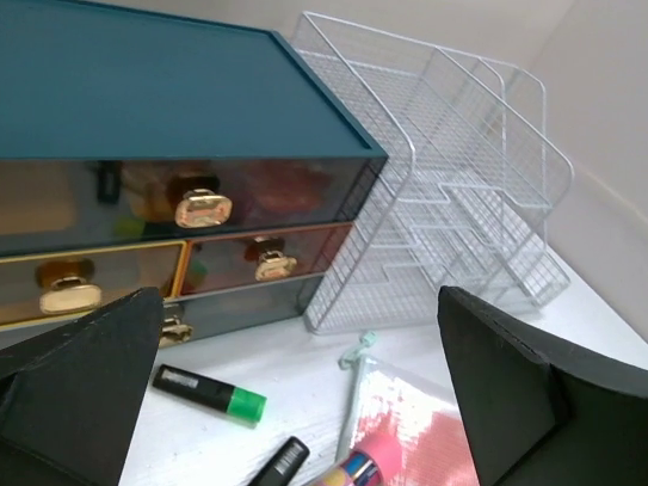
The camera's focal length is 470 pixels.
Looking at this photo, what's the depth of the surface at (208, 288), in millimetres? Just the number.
412

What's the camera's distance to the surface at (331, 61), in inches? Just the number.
24.9

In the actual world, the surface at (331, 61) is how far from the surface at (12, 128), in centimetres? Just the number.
45.3

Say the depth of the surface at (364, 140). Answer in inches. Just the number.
16.0

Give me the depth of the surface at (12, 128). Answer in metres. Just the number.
0.264

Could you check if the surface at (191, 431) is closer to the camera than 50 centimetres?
Yep

